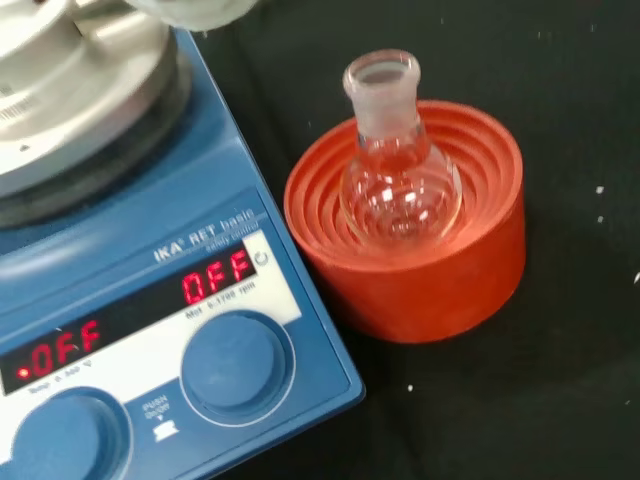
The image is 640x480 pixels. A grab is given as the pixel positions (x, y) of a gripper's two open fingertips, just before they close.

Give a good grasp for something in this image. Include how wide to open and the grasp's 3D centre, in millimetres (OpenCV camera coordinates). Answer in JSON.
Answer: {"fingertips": [[183, 428], [286, 304]], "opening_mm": 54, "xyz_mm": [-30, 43, 213]}

